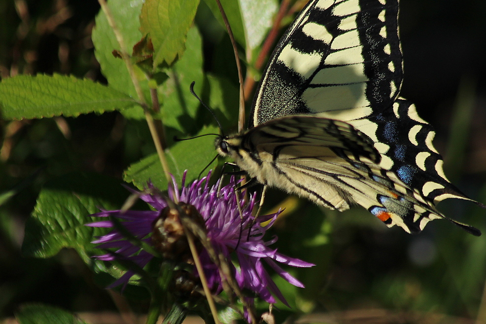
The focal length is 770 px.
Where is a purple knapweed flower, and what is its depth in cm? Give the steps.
Location: (219, 230)
Endpoints: (91, 215), (313, 265)
Apparent size = √((313 − 91)² + (265 − 215)²) = 228 px
Actual size ≈ 3.8 cm
Distance = focal length × actual size ÷ apparent size = 770 × 3.8 ÷ 228 = 12.8 cm
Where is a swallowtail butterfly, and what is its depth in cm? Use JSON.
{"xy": [346, 109], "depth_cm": 15.5}
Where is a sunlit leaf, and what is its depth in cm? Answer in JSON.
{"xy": [130, 34], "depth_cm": 13.5}
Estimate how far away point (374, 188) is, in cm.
15.8
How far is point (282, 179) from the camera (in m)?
0.147
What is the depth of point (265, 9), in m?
0.146
